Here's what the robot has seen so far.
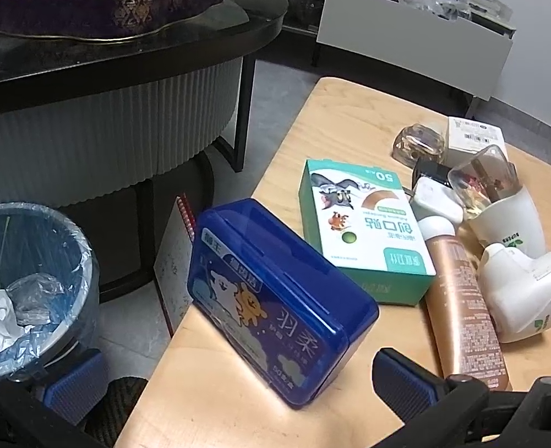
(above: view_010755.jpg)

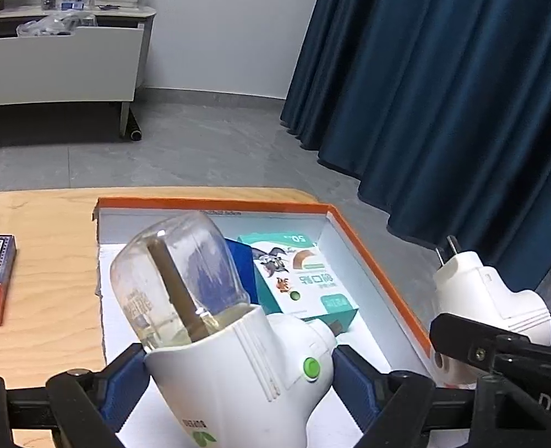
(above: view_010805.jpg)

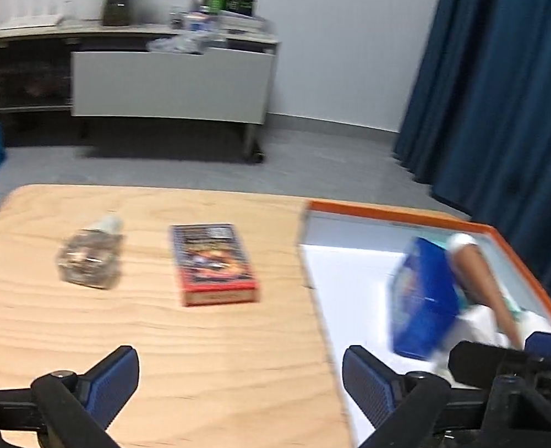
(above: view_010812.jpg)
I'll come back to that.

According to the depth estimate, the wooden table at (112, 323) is 0.286 m from the camera.
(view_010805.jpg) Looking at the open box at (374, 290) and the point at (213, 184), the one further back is the point at (213, 184).
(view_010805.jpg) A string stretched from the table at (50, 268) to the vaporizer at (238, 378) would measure 0.267 m.
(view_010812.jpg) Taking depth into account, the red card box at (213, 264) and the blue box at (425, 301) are 0.172 m apart.
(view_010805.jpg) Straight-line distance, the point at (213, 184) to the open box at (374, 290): 0.968 m.
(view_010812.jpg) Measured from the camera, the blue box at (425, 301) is 0.287 m away.
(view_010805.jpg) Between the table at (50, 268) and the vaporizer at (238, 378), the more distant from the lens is the table.
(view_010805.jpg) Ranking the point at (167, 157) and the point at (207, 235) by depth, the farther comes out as the point at (167, 157).
